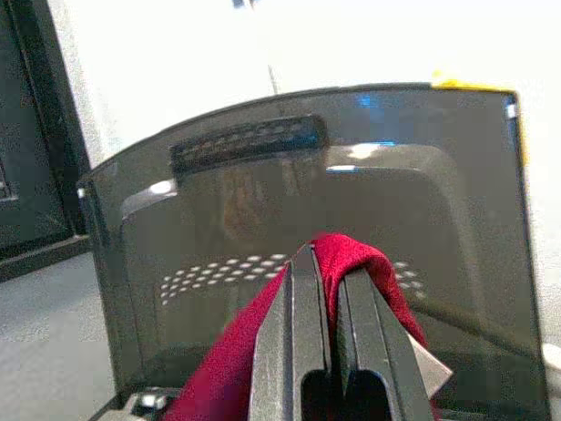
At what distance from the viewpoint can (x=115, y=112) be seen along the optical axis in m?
0.663

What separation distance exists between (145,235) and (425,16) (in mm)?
423

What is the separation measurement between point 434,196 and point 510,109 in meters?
0.080

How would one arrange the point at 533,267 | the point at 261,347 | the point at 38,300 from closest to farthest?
the point at 261,347 → the point at 533,267 → the point at 38,300

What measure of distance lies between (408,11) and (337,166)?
27.9 cm

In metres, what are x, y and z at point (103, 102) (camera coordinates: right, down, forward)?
(-0.325, -0.198, 0.672)

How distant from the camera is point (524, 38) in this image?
1.349 ft

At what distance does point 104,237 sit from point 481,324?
396 millimetres

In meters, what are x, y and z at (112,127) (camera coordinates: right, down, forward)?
(-0.306, -0.152, 0.670)

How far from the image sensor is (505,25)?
41.6cm

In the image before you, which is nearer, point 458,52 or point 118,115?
point 458,52

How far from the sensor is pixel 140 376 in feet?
1.427

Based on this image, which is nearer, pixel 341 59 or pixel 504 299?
pixel 504 299

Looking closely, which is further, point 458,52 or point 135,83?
point 135,83

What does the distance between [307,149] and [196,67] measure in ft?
1.169

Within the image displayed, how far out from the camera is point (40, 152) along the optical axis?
60.3 cm

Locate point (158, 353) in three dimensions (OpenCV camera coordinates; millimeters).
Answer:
(-141, 164, 426)

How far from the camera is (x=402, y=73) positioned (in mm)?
466

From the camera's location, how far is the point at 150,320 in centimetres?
42.6

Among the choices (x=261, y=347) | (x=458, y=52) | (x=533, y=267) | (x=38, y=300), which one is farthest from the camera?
(x=38, y=300)

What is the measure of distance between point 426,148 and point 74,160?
1.904 ft

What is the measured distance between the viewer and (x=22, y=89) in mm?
591

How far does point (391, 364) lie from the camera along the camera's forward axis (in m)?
0.069
